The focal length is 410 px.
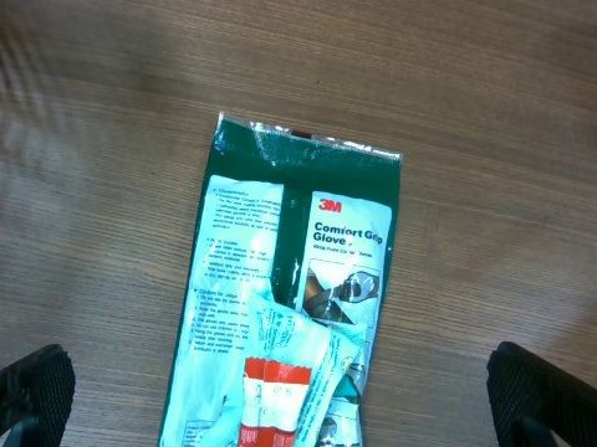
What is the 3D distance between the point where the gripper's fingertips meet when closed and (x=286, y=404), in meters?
0.14

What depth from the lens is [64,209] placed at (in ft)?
0.86

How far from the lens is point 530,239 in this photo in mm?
312

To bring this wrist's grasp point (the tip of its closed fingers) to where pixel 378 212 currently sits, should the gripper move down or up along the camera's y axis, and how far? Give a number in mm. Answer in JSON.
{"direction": "up", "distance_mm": 41}

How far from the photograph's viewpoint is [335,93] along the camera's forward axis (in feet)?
1.01

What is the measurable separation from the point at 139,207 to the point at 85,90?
9.5 centimetres

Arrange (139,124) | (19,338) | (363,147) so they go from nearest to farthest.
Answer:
1. (19,338)
2. (139,124)
3. (363,147)

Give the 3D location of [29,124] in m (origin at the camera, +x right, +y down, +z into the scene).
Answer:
(-0.185, -0.068, 0.270)

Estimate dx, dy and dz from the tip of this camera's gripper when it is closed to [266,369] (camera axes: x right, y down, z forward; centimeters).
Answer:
(-1.4, 4.6, 12.4)

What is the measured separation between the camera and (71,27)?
287 millimetres

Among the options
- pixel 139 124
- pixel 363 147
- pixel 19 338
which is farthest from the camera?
pixel 363 147

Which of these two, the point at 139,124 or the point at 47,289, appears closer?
the point at 47,289

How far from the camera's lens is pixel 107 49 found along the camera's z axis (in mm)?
288

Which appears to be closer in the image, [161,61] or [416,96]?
[161,61]

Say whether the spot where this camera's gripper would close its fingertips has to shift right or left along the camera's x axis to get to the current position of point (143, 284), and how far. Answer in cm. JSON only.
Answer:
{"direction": "left", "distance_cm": 9.9}

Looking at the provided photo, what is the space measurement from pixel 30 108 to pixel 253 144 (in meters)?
0.15

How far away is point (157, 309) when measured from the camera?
26.1 centimetres

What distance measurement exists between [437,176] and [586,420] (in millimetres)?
258

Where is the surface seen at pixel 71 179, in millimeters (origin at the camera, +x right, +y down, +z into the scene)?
(-154, -30, 268)

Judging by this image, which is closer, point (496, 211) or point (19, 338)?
point (19, 338)

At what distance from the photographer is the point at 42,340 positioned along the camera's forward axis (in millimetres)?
247

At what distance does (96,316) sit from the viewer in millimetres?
255

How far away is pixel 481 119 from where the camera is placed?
1.065 feet

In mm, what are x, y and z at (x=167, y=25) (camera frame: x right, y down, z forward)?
(-98, -148, 298)

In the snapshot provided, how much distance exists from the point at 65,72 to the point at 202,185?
127 mm

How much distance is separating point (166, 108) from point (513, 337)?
0.988ft

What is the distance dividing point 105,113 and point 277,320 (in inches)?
7.45
